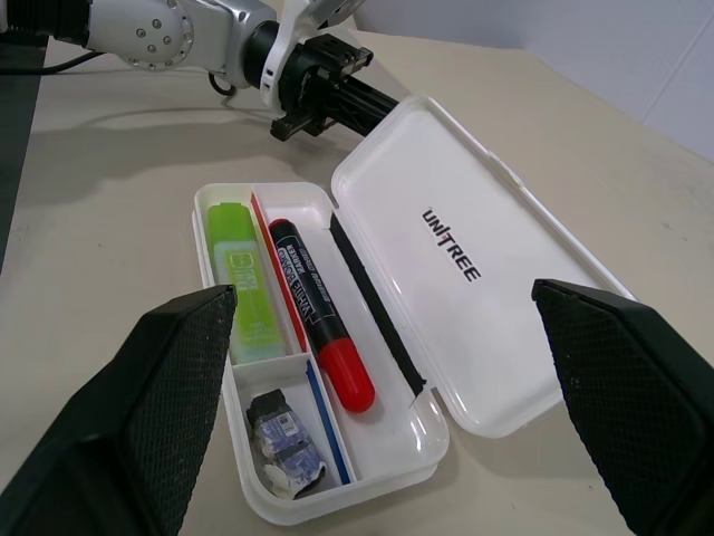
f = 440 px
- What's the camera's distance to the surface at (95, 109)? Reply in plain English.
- Estimated at 348 mm.
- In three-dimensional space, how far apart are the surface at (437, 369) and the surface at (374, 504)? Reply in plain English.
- I get 65 mm.
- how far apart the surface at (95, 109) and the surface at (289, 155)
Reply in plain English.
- approx 159 mm
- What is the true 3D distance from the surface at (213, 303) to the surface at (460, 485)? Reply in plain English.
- They're about 158 mm apart.
